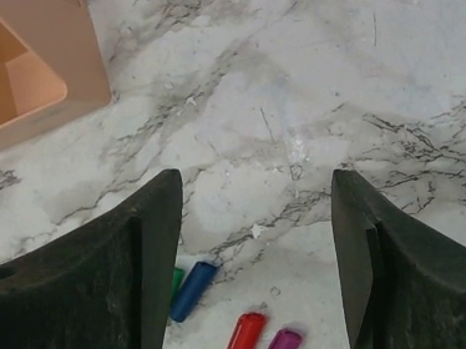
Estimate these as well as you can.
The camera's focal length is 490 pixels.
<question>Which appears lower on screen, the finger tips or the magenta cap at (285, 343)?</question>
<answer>The magenta cap at (285, 343).</answer>
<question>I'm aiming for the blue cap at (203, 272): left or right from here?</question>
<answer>Left.</answer>
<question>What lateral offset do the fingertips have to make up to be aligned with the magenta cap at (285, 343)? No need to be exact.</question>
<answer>1 cm to the right.</answer>
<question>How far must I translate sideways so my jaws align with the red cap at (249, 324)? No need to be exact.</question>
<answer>1 cm to the left.</answer>
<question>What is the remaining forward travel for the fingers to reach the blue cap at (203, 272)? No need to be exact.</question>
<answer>4 cm.</answer>
